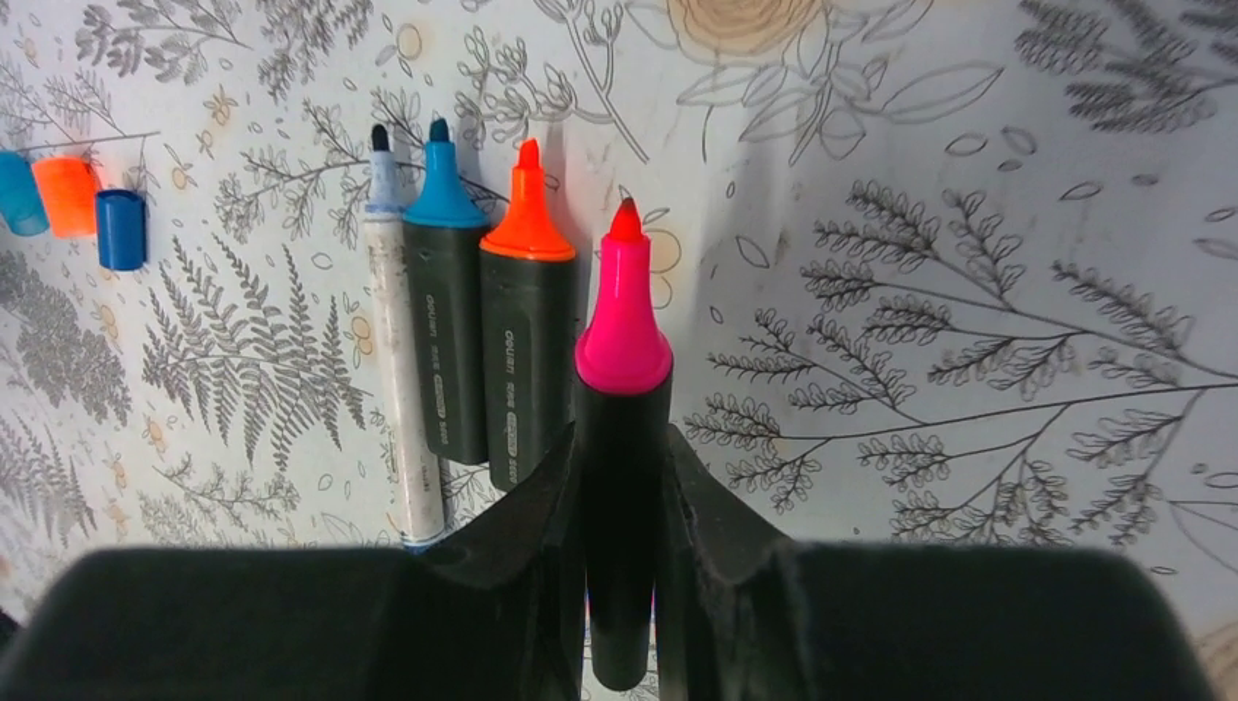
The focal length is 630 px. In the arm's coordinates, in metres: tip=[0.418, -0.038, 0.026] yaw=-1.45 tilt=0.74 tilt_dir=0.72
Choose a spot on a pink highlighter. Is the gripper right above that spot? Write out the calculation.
Pink highlighter: pixel (625, 343)
Going straight down, the gripper lands at: (660, 406)
Gap right in the picture ≈ 0.022 m (as if seen from straight overhead; perspective puts the point's pixel left of the landing spot)
Gap up in the picture ≈ 0.035 m
Picture right, in the arm's axes = (cos(yaw), sin(yaw)) = (cos(-1.45), sin(-1.45)) = (0.121, -0.993)
Picture up, in the arm's axes = (-sin(yaw), cos(yaw)) = (0.993, 0.121)
Move = gap right * picture right + gap up * picture up = 0.022 * (0.121, -0.993) + 0.035 * (0.993, 0.121) = (0.037, -0.018) m
Target = tip + move = (0.418, -0.038) + (0.037, -0.018) = (0.455, -0.056) m
Length of the move = sqrt(0.037^2 + (-0.018)^2) = 0.041 m
Lined up (within 0.02 m)? 0.041 >= 0.02, so no
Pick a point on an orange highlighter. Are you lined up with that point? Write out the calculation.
Orange highlighter: pixel (526, 336)
Going straight down, the gripper lands at: (660, 406)
Gap right in the picture ≈ -0.031 m
Gap up in the picture ≈ 0.019 m
Picture right, in the arm's axes = (cos(yaw), sin(yaw)) = (cos(-1.45), sin(-1.45)) = (0.121, -0.993)
Picture up, in the arm's axes = (-sin(yaw), cos(yaw)) = (0.993, 0.121)
Move = gap right * picture right + gap up * picture up = -0.031 * (0.121, -0.993) + 0.019 * (0.993, 0.121) = (0.015, 0.033) m
Target = tip + move = (0.418, -0.038) + (0.015, 0.033) = (0.433, -0.005) m
Length of the move = sqrt(0.015^2 + 0.033^2) = 0.036 m
Lined up (within 0.02 m)? 0.036 >= 0.02, so no
